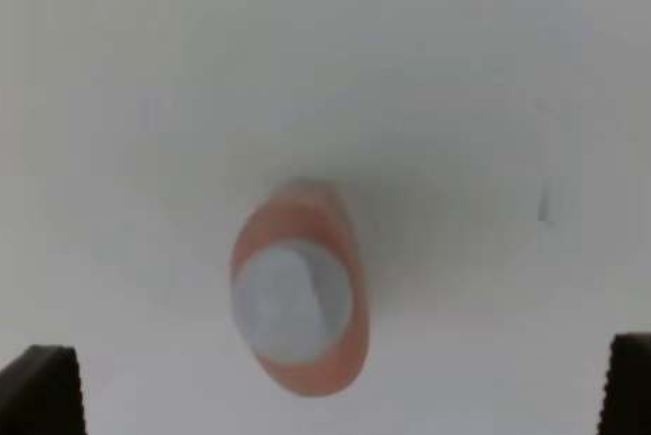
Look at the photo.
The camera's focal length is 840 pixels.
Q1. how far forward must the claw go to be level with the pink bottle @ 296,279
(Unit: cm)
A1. 6.3 centimeters.

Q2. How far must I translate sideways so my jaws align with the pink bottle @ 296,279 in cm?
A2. 0.9 centimeters to the left.

